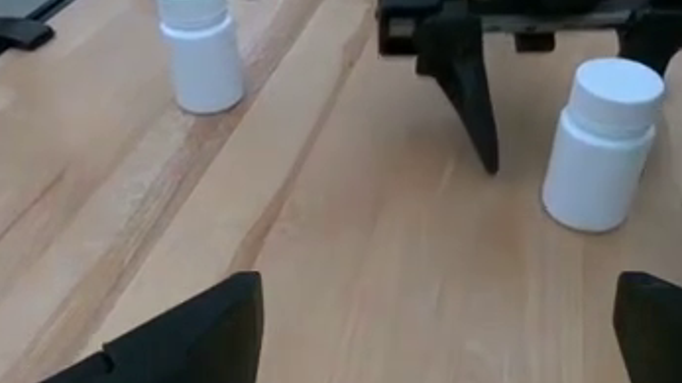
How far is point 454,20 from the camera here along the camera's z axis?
0.300 meters

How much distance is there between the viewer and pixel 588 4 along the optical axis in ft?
1.009

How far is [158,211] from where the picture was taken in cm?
31.1

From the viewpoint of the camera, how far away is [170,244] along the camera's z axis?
0.294m

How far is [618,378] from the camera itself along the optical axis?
0.232 m

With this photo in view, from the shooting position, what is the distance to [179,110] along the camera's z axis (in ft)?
1.232

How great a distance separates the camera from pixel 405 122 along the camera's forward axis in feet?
1.176

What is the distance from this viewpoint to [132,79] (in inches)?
15.83

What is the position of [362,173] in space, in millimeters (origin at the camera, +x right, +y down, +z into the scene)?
(12, -9, 327)

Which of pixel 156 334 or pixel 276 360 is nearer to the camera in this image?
pixel 156 334

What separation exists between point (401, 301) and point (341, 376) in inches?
1.67

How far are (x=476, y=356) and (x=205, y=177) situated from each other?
16.3cm

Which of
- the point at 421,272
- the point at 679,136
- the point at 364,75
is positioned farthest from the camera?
the point at 364,75

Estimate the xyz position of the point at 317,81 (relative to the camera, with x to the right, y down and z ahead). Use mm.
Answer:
(-14, -67, 394)

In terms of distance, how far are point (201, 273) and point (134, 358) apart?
209 mm

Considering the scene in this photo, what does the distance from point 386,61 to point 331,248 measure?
167mm

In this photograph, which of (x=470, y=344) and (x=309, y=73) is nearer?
(x=470, y=344)

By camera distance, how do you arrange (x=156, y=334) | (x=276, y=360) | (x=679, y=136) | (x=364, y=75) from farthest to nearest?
(x=364, y=75)
(x=679, y=136)
(x=276, y=360)
(x=156, y=334)

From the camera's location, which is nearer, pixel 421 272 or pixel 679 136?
pixel 421 272

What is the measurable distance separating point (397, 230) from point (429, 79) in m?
0.134

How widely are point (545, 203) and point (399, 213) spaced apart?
6.9 centimetres

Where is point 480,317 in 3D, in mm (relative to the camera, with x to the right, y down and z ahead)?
(57, 51, 256)

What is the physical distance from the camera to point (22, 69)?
0.416 metres
